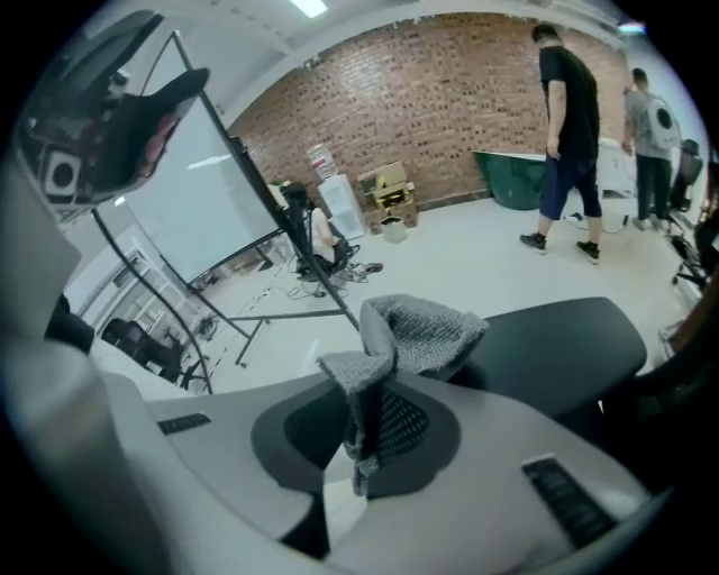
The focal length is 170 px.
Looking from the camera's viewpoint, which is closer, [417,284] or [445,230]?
[417,284]

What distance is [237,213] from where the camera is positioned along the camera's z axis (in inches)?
19.91

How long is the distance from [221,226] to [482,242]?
1.782 meters

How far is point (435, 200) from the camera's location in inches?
79.67

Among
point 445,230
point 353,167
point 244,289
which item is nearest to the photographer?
point 445,230

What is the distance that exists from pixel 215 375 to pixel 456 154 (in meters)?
3.768

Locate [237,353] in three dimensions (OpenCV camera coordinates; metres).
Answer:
(-1.315, 0.743, 1.520)

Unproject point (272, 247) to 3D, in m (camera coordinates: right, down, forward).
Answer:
(-1.490, -0.626, 2.671)

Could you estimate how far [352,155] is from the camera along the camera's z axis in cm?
189.1

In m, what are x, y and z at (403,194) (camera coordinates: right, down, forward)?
(0.503, -1.023, 1.772)

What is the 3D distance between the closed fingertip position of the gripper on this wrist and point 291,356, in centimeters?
133.7

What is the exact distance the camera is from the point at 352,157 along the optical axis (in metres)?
1.912

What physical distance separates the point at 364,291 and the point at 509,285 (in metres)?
1.080

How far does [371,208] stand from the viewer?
7.022ft

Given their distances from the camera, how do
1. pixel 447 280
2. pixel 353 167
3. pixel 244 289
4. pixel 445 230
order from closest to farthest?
pixel 447 280 → pixel 445 230 → pixel 353 167 → pixel 244 289

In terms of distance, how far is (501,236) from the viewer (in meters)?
1.210

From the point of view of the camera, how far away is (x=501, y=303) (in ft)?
2.728

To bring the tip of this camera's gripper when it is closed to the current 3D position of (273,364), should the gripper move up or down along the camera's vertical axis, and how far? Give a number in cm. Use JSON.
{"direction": "down", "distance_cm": 60.3}

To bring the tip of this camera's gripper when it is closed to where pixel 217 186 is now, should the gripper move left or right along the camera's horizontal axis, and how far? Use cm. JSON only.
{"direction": "left", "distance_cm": 49.9}

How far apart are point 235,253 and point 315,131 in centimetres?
217.6

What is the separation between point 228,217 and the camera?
0.523 m

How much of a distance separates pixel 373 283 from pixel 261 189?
45.40 inches

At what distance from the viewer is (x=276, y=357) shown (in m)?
1.268

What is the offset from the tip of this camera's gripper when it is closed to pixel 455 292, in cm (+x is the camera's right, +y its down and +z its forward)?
(64.7, 0.2, 93.9)

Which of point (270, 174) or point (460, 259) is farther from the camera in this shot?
point (270, 174)

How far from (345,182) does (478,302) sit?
6.766ft
